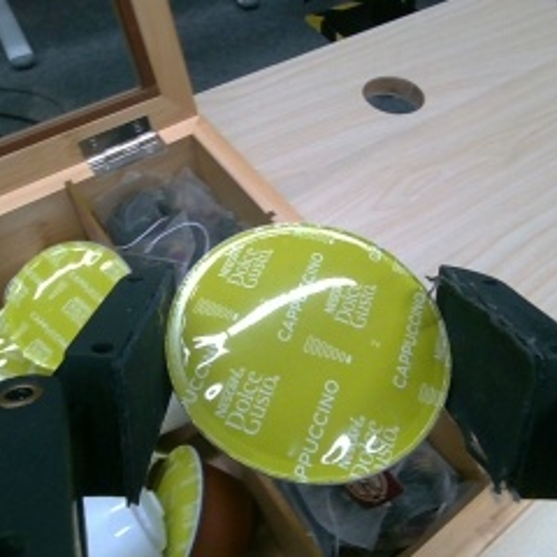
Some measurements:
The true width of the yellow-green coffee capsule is 46 mm.
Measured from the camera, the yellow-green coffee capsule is 80 mm away.
